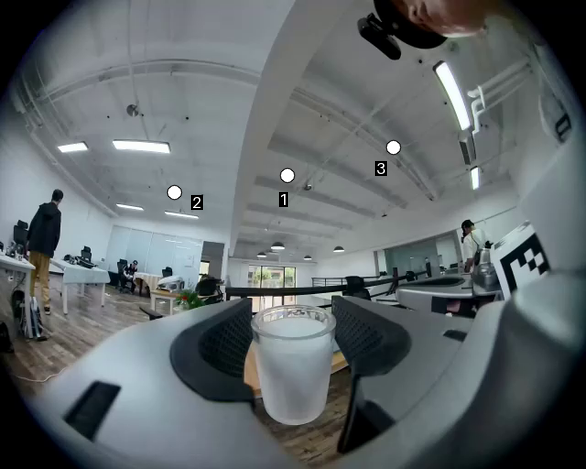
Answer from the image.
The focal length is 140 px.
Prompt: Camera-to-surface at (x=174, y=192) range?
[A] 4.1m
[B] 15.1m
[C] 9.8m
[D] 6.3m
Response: A

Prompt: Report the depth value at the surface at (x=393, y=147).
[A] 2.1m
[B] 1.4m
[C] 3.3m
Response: A

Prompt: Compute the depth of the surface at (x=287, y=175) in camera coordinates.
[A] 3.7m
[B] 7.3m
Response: A

